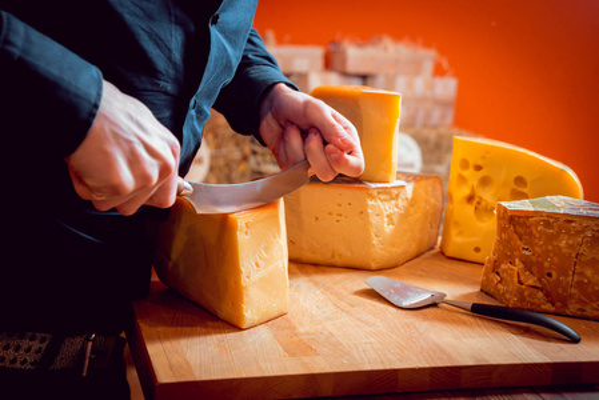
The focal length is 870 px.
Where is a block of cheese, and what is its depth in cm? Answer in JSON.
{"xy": [364, 222], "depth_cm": 106.2}
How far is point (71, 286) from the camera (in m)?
0.884
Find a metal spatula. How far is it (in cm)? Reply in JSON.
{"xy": [435, 298], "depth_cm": 95.3}
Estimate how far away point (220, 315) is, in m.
0.911
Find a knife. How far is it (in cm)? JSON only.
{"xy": [244, 191], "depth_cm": 90.2}
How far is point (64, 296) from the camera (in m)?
0.885
